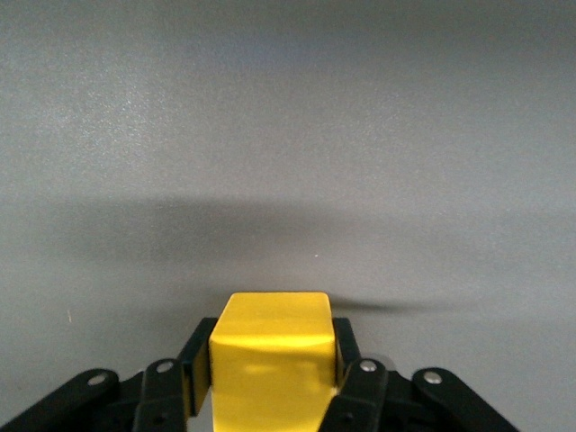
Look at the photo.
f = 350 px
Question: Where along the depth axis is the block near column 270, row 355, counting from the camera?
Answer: The depth is 13.1 cm.

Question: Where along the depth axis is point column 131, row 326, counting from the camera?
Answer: The depth is 18.2 cm.

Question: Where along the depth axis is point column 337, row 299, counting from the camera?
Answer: The depth is 17.8 cm.

